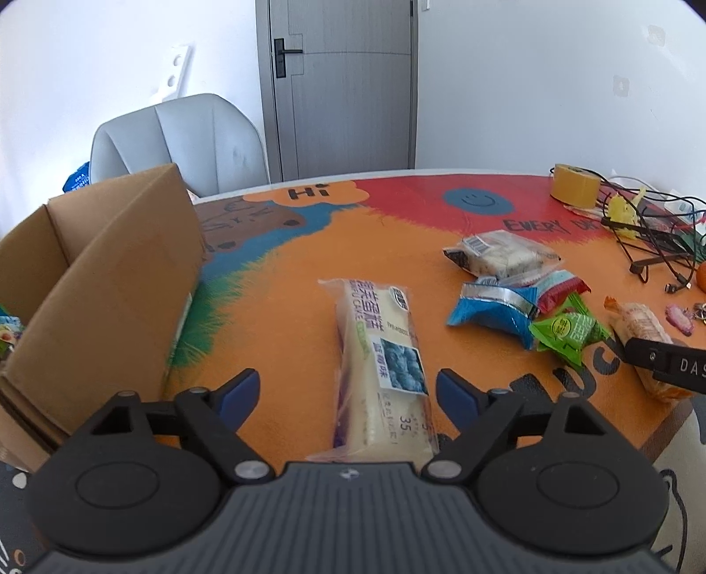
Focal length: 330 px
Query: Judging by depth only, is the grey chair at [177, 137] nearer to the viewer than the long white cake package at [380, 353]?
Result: no
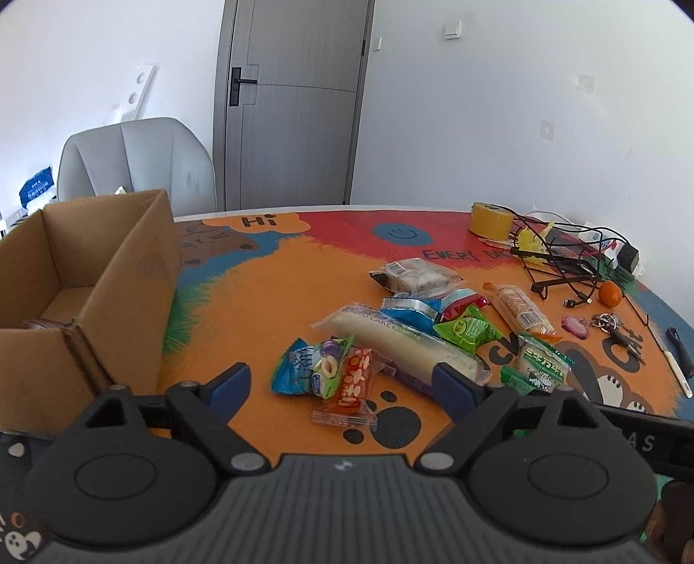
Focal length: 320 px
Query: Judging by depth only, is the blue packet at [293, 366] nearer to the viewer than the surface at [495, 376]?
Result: yes
